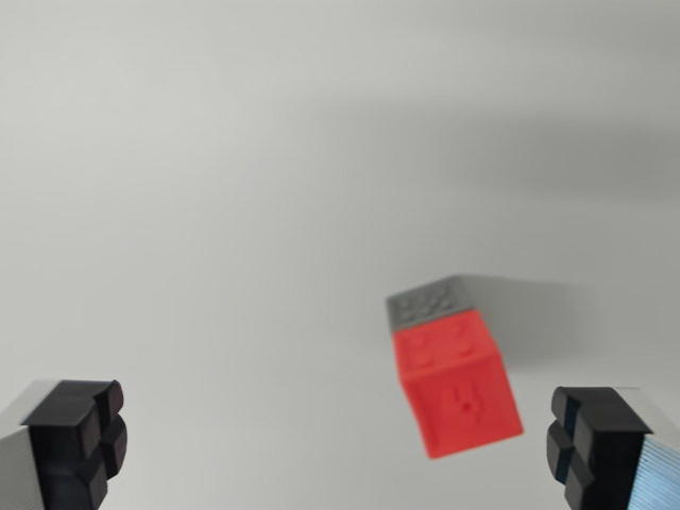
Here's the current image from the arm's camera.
Query: the point at (217, 489) further from lens than the point at (105, 202)
Result: Yes
Query: how far away is the point at (157, 447) from the camera in this shot
Answer in metres. Roughly is fine.
Result: 0.42
Query: Between the point at (255, 162) and the point at (217, 489), how far is it? Answer in metres. Roughly is fine.
Result: 0.27
